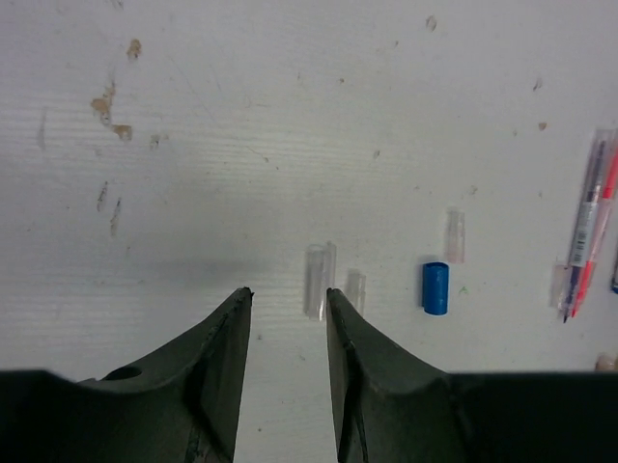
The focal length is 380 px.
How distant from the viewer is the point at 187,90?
182 millimetres

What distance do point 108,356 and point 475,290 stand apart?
227 millimetres

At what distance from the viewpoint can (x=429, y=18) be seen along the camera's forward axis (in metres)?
0.217

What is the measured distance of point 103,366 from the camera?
7.44 inches

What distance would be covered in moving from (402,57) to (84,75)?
0.538ft

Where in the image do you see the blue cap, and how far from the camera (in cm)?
(436, 288), 23.4 cm

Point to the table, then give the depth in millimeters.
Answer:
(193, 115), 185 millimeters

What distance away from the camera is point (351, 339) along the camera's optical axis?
96 mm

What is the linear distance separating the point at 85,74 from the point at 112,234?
2.90 inches

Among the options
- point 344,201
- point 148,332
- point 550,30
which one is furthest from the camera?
point 550,30

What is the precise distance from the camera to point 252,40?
0.617 ft

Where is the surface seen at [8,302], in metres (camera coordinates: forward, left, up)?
(0.172, 0.142, -0.031)

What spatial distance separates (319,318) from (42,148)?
163 millimetres

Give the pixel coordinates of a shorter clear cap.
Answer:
[355, 288]

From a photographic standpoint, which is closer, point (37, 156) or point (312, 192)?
point (37, 156)

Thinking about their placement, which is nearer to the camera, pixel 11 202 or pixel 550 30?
pixel 11 202

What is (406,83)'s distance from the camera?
21.8cm

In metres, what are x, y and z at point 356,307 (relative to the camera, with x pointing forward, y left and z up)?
(0.229, -0.025, -0.044)

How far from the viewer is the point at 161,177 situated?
7.25 inches

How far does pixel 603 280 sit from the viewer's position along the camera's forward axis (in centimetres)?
29.9
